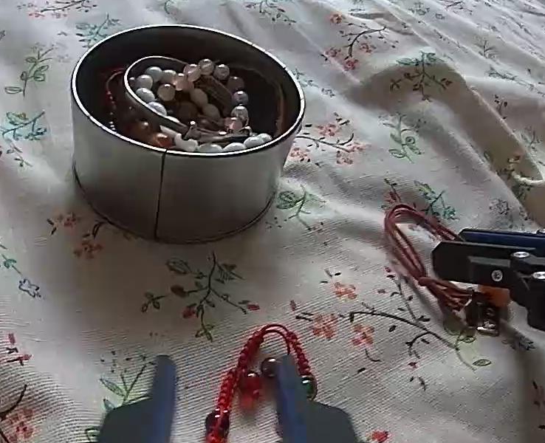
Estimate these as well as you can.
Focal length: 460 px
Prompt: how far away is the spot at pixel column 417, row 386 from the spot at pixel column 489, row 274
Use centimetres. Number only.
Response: 5.0

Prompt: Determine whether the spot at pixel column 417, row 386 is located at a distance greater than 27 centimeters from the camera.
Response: no

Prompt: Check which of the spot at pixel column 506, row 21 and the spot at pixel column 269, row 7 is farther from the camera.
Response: spot at pixel column 506, row 21

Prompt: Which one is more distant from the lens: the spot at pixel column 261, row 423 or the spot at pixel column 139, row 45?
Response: spot at pixel column 139, row 45

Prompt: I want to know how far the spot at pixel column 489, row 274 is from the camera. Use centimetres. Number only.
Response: 15.8

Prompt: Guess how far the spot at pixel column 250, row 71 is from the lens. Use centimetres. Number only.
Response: 21.4

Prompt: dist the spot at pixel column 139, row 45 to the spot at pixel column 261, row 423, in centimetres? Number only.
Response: 17.3

